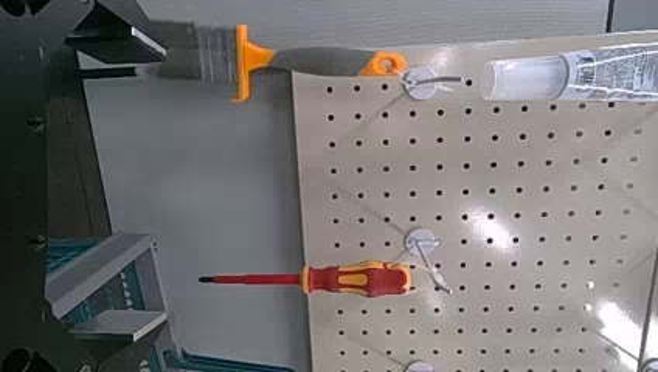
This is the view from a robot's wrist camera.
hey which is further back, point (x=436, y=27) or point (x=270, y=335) Point (x=270, y=335) is further.
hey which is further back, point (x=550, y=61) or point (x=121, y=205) Point (x=121, y=205) is further.
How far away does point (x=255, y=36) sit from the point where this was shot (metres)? Somewhere near 0.375m.
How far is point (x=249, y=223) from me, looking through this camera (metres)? The depth is 0.425m.
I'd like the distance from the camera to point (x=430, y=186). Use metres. That's 0.370m.
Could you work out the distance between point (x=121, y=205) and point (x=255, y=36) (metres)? Close to 0.273m.
